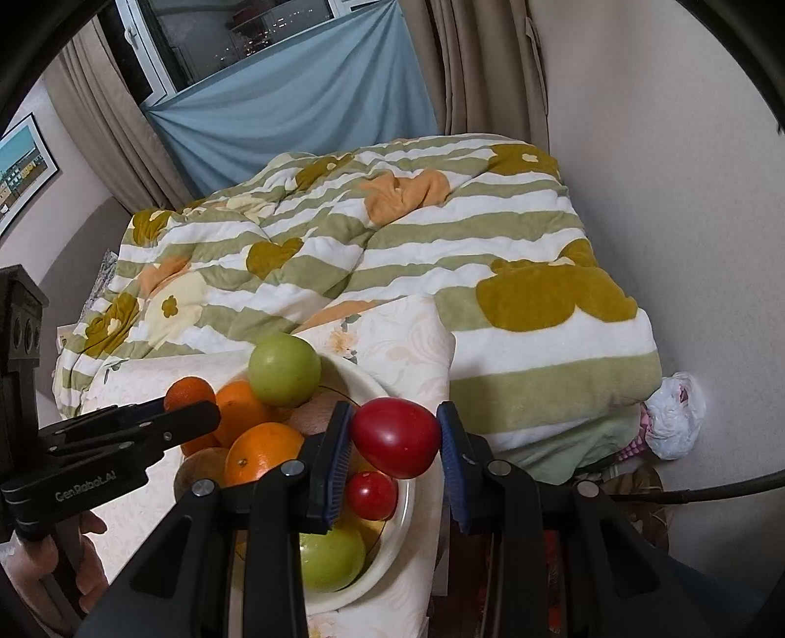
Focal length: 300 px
[request] Can you estimate how wide the red fruit at column 396, row 435 actually is in cm? Roughly is fine.
[reply] 3 cm.
[request] Let me check the distance from the green-striped flowered blanket at column 472, row 222 to the red fruit at column 396, row 435. Answer in cm. Roughly is fine.
[reply] 59 cm.
